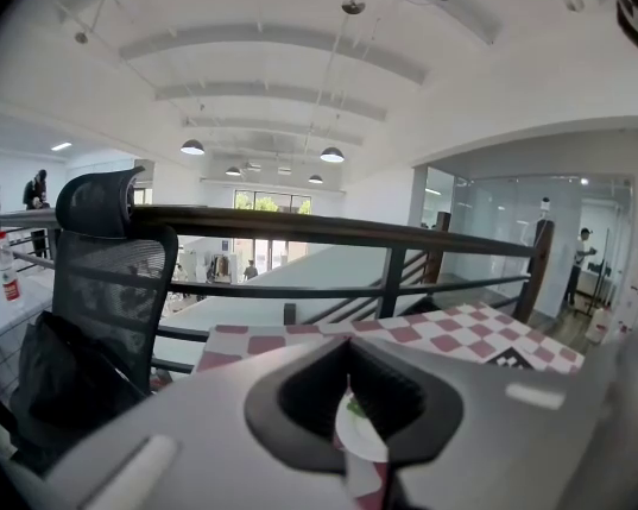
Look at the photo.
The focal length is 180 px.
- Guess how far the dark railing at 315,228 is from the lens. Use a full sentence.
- In camera coordinates, the dark railing at 315,228 has a depth of 48 cm.
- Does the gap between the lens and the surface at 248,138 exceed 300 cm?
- Yes
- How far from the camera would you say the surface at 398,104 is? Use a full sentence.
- The estimated depth of the surface at 398,104 from the camera is 279 cm.
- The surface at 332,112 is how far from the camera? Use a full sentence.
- The distance from the camera to the surface at 332,112 is 338 cm.
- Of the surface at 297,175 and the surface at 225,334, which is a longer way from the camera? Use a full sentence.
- Of the surface at 297,175 and the surface at 225,334, the one sitting further away is the surface at 297,175.
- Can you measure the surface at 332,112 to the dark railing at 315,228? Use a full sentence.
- The estimated distance from the dark railing at 315,228 to the surface at 332,112 is 428 cm.
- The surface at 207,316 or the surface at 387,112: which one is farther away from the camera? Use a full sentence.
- Given the surface at 207,316 and the surface at 387,112, the farther one from the lens is the surface at 387,112.
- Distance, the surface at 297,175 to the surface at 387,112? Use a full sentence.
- The actual distance between the surface at 297,175 and the surface at 387,112 is close to 320 cm.
